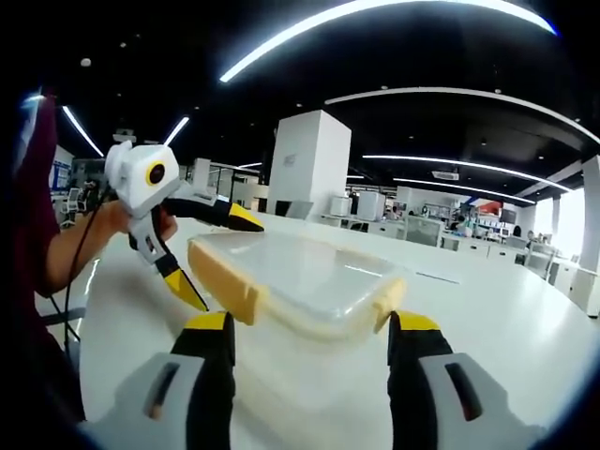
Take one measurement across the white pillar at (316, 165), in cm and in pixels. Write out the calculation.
Real size ≈ 151.5 cm
Opposite edges: (272, 158), (347, 170)
Size in pixels = √((347 − 272)² + (170 − 158)²) = 76 px
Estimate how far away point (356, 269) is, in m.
0.15
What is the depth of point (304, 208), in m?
2.04
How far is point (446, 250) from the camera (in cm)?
83.5
